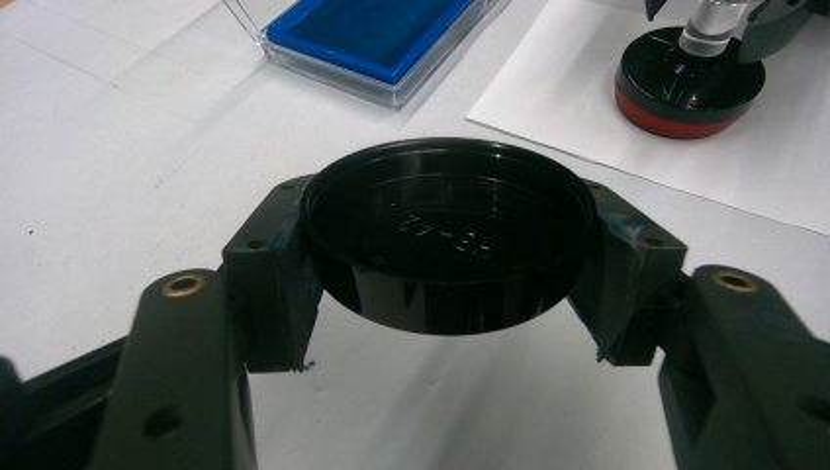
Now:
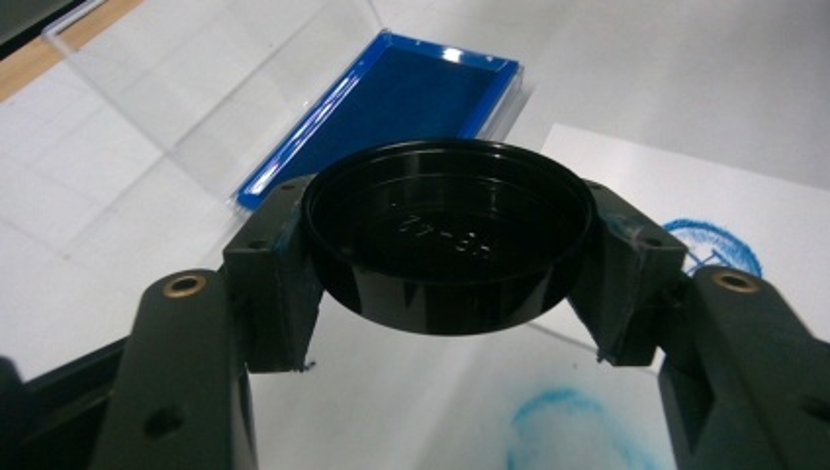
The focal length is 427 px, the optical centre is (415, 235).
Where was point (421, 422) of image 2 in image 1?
hidden
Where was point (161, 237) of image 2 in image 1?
[198, 73]
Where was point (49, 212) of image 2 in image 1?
[100, 55]
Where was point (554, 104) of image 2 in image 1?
out of view
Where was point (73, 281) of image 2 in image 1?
[120, 102]
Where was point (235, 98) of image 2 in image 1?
out of view
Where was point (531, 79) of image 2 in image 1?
out of view
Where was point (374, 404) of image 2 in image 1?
hidden
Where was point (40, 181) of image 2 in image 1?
[91, 33]
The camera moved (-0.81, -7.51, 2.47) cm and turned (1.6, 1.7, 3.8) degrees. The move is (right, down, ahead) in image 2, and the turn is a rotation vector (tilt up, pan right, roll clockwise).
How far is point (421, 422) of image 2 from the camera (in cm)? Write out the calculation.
In image 1: hidden, so can't triangulate
Estimated depth ≈ 14.7 cm
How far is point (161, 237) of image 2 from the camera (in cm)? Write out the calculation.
In image 1: (198, 73)
Lens distortion: small
With the camera's turn undone = (198, 73) rotated by (-1.6, -1.7, -3.8) degrees = (174, 99)
Parallax in y = 99 - 237 = -138 px
Pixels from centre = 99 - 235 = -136 px
Depth = (focal length * move down - pixels from centre * move ahead) / parallax = (427 * (-7.51) - (-136) * 2.47) / (-138) = (-3206.77 - (-335.92)) / (-138) = -2870.85 / (-138) = 20.8 cm
